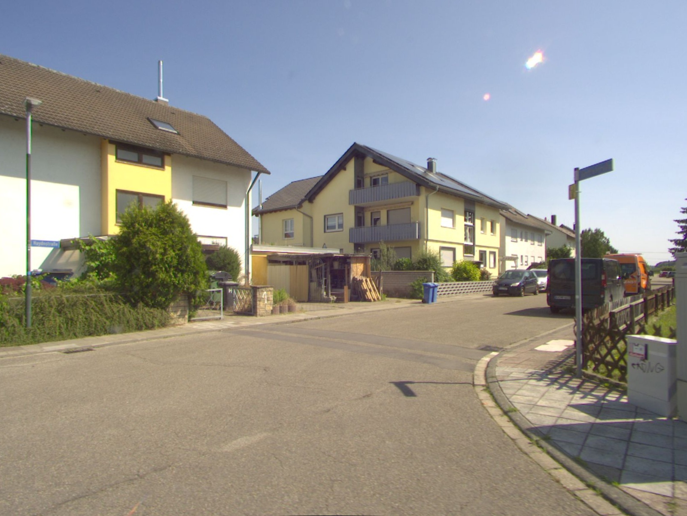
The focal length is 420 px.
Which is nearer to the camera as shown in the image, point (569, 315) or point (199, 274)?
point (199, 274)

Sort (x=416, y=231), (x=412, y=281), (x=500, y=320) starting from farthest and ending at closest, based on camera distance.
(x=416, y=231) > (x=412, y=281) > (x=500, y=320)

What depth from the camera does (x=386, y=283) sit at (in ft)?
83.5

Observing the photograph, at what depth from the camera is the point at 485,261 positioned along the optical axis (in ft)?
120

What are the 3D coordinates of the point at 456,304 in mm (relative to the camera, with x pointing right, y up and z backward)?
(5391, -2145, -20316)

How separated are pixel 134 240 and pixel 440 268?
60.0ft

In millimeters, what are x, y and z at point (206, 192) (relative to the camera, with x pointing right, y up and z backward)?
(-6806, 3109, -20787)

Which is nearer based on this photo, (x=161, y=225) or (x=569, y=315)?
(x=161, y=225)

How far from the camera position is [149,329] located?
36.7 feet

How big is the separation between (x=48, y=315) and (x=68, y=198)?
331 inches

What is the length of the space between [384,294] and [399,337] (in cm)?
1510

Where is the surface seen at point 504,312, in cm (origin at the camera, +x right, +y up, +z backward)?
(610, -198, -1613)

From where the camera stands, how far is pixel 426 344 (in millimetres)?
8971

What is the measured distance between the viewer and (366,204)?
105 feet

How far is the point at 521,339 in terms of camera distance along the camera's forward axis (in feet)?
32.7

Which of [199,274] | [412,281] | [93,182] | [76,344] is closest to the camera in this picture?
[76,344]

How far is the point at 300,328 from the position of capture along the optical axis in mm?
11718

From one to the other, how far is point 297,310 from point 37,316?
8548 mm

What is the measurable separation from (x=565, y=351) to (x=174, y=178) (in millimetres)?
17411

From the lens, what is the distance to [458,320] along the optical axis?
13401 mm

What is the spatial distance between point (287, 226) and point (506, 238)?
24278 millimetres

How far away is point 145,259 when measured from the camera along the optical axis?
437 inches

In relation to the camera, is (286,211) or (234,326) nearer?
(234,326)
